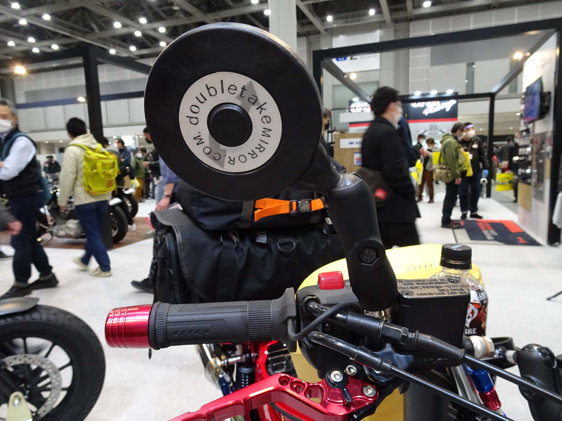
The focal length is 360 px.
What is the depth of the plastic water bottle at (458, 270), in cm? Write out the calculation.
Opposite edges: (444, 244), (476, 335)
True size: about 17.8 cm
Size in pixels = sqrt((476 - 444)^2 + (335 - 244)^2) = 96 px
Depth = focal length * true size / size in pixels = 360 * 17.8 / 96 = 66.8 cm
